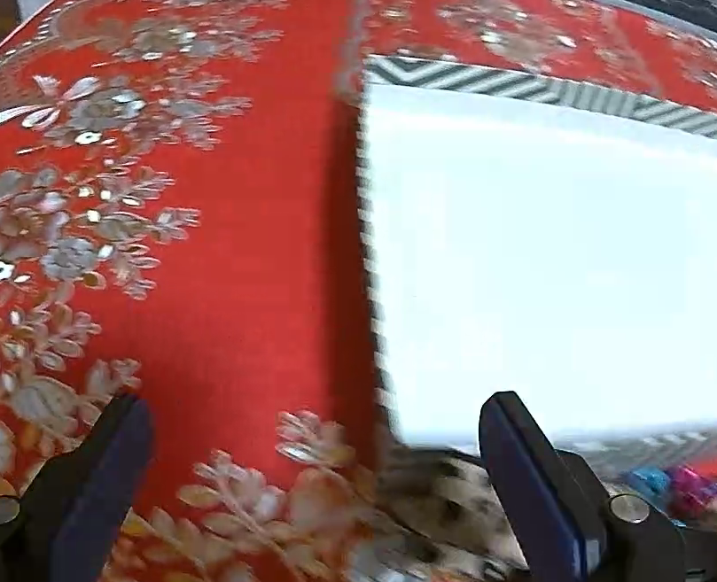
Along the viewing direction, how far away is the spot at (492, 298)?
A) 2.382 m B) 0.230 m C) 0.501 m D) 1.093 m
B)
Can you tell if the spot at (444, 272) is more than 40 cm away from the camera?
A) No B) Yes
A)
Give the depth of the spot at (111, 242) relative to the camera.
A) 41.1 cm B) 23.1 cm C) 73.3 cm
B)
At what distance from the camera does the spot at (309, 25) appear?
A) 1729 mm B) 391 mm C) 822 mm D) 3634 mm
B)
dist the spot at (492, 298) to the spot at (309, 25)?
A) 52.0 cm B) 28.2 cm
B)
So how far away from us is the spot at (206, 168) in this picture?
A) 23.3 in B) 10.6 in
B)
